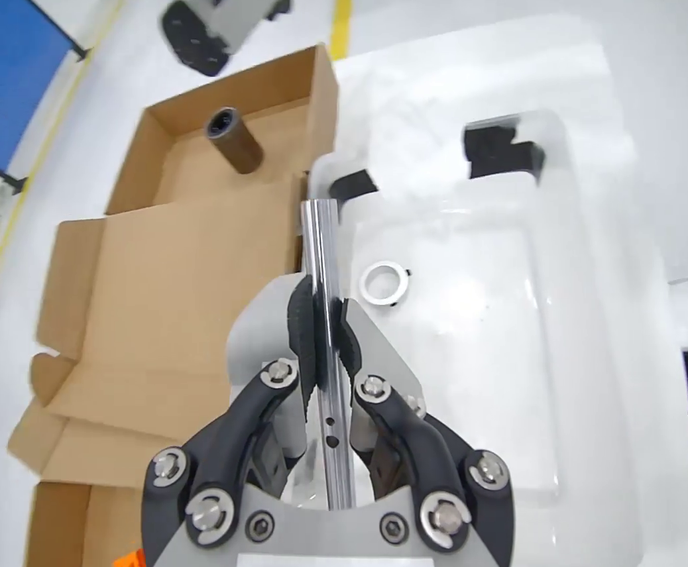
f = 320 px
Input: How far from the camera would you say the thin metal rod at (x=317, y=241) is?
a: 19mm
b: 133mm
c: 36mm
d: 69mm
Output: b
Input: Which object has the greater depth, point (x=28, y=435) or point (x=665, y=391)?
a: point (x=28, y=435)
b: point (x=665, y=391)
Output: a
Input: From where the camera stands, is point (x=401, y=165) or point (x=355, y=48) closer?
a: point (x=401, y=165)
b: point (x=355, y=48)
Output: a
